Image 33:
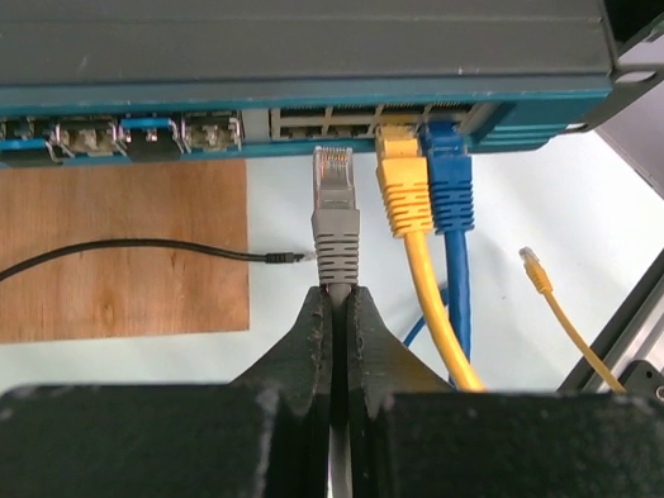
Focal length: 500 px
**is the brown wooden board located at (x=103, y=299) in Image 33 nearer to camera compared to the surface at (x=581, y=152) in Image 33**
yes

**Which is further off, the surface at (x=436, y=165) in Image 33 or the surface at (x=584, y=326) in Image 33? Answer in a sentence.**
My answer is the surface at (x=584, y=326) in Image 33.

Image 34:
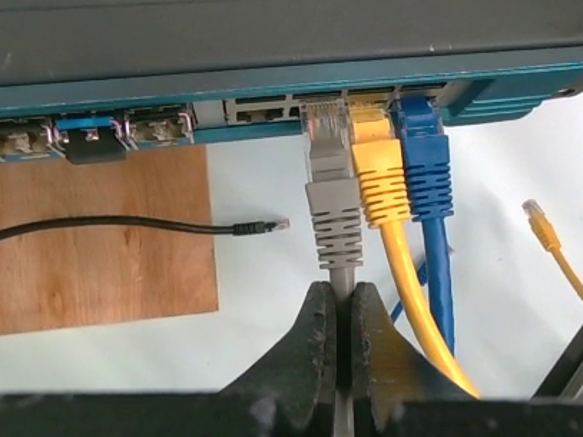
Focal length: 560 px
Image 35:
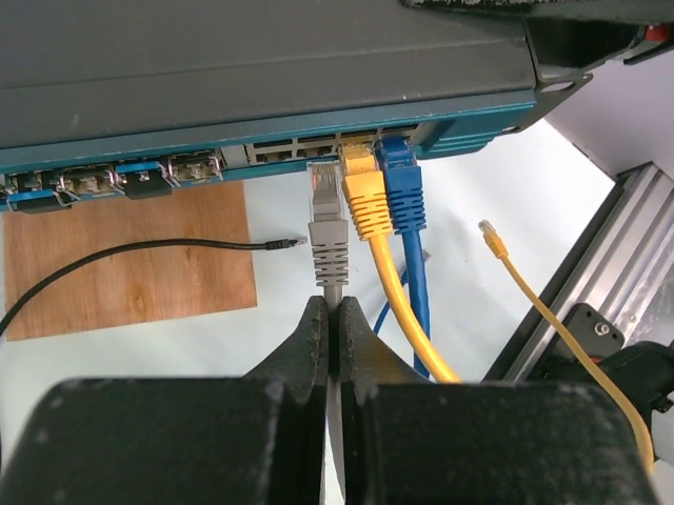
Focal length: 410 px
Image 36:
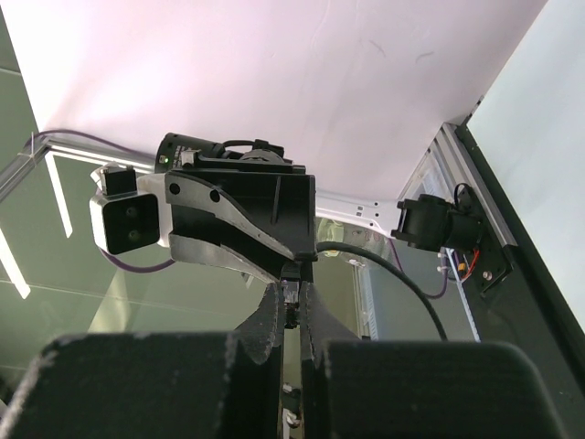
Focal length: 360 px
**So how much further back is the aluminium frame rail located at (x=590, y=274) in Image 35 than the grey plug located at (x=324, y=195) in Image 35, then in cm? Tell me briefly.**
About 35.5 centimetres further away.

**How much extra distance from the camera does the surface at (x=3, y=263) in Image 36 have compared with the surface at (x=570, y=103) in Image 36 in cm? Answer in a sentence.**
The surface at (x=3, y=263) in Image 36 sits 53.9 centimetres further back.

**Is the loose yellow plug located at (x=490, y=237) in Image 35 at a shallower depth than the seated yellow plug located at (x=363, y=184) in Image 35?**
no

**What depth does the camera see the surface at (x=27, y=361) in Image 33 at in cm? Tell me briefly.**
Approximately 38.3 centimetres.

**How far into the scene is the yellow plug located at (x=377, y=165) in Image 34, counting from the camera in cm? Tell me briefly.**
Roughly 14.7 centimetres from the viewpoint.

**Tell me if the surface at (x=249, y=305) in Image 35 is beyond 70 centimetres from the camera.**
no

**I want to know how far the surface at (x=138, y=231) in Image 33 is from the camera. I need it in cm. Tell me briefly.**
Around 40.5 centimetres.

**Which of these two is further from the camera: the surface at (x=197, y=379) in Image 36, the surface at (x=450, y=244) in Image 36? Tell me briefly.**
The surface at (x=450, y=244) in Image 36.

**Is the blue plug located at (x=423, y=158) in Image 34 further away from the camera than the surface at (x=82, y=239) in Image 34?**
no

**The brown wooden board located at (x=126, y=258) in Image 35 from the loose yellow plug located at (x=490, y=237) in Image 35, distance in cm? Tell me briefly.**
About 35.4 centimetres.

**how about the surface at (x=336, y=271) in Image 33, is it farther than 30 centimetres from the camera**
no

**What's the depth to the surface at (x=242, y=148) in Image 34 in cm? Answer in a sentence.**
I'd estimate 45.1 centimetres.

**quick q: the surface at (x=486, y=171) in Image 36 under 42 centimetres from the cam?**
no

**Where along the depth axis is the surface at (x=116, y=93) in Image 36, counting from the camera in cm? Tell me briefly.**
Somewhere near 77.4 centimetres.

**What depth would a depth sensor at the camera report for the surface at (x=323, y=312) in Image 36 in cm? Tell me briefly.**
10.0 centimetres.

